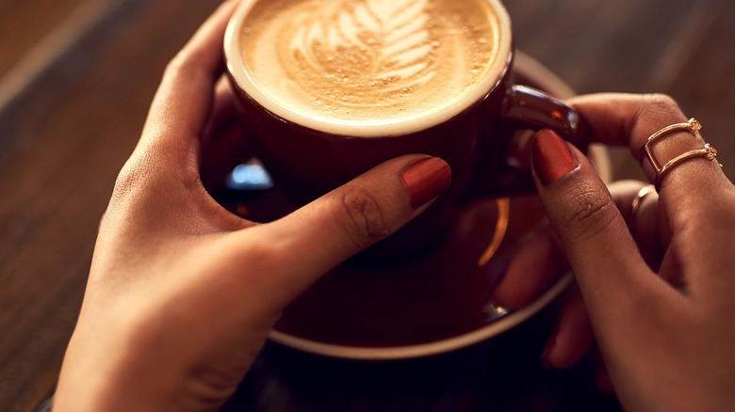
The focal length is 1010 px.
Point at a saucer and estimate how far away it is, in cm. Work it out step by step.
Position in the image: (423, 281)
Endpoints: (282, 343), (607, 174)
Size in the image = √((607 - 282)² + (343 - 174)²) = 366 px
Actual size ≈ 12.4 cm
Distance = focal length × actual size / size in the image = 1010 × 12.4 / 366 = 34.2 cm
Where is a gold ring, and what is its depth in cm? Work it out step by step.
Position in the image: (681, 157)
Endpoints: (639, 160), (701, 127)
Size in the image = √((701 - 639)² + (160 - 127)²) = 70 px
Actual size ≈ 2.2 cm
Distance = focal length × actual size / size in the image = 1010 × 2.2 / 70 = 31.7 cm
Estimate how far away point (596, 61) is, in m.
0.430
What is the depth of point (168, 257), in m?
0.289
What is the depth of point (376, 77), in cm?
33.1
